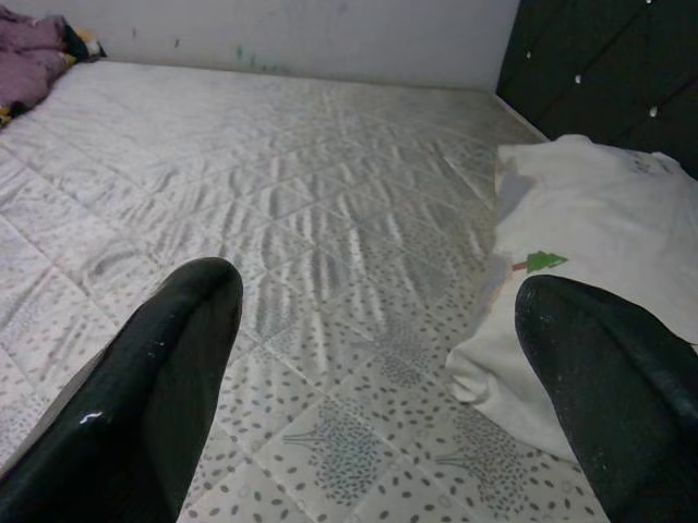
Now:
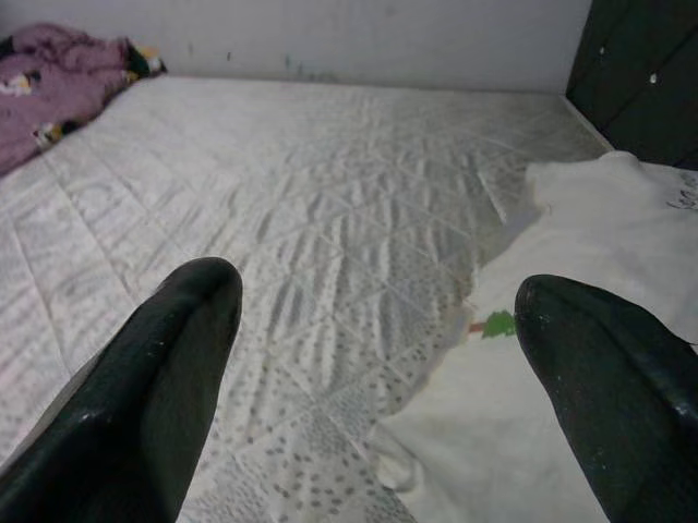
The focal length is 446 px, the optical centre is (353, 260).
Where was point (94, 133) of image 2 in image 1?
[48, 117]
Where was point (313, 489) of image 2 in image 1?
[406, 412]
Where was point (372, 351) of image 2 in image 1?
[412, 303]
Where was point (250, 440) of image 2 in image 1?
[336, 381]
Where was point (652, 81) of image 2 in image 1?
[577, 81]
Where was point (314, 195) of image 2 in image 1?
[310, 176]
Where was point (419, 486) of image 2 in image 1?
[493, 395]
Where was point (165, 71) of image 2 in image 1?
[104, 56]
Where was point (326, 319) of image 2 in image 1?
[363, 280]
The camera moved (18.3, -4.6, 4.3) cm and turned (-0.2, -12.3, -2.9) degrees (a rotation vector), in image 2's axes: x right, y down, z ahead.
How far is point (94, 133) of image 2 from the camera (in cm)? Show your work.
Same point in image 1: (48, 117)
Lens distortion: small
With the camera's turn undone = (48, 117) rotated by (0.2, 12.3, 2.9) degrees = (178, 119)
Disparity in x = 178 - 94 = 84 px
Pixels from centre = 178 - 353 = -175 px
Depth = (focal length × move right - pixels from centre × move ahead) / disparity = (446 × 18.3 - (-175) × 4.3) / 84 = (8161.8 - (-752.5)) / 84 = 8914.3 / 84 = 106.1 cm
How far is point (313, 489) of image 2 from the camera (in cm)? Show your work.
Same point in image 1: (406, 412)
Lens distortion: small
With the camera's turn undone = (406, 412) rotated by (0.2, 12.3, 2.9) degrees = (499, 423)
Disparity in x = 499 - 313 = 186 px
Pixels from centre = 499 - 353 = 146 px
Depth = (focal length × move right - pixels from centre × move ahead) / disparity = (446 × 18.3 - 146 × 4.3) / 186 = (8161.8 - 627.8) / 186 = 7534 / 186 = 40.5 cm
